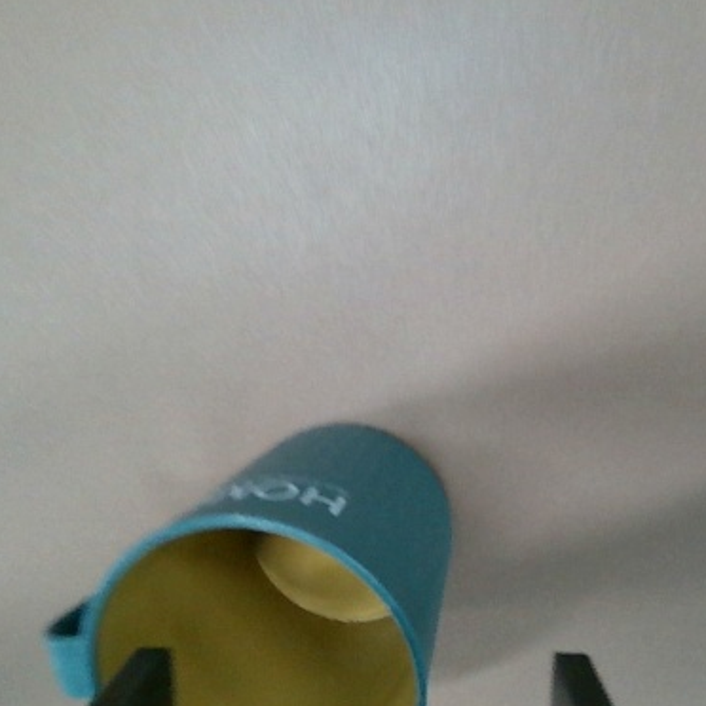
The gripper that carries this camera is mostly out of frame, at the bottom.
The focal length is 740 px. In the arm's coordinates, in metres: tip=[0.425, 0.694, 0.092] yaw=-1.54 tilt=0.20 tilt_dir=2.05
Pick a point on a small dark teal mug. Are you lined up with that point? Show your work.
Small dark teal mug: pixel (293, 594)
Going straight down, the gripper lands at: (433, 525)
Gap right in the image ≈ -0.048 m
Gap up in the image ≈ -0.023 m
Image right, in the arm's axes = (cos(yaw), sin(yaw)) = (cos(-1.54), sin(-1.54)) = (0.031, -1.000)
Image up, in the arm's axes = (-sin(yaw), cos(yaw)) = (1.000, 0.031)
Move = gap right × image right + gap up × image up = -0.048 × (0.031, -1.000) + (-0.023) × (1.000, 0.031) = (-0.024, 0.047) m
New position = tip + move = (0.425, 0.694) + (-0.024, 0.047) = (0.401, 0.741) m
Length of the move = √((-0.024)² + 0.047²) = 0.053 m
Lined up (within 0.02 m)? 0.053 ≥ 0.02, so no
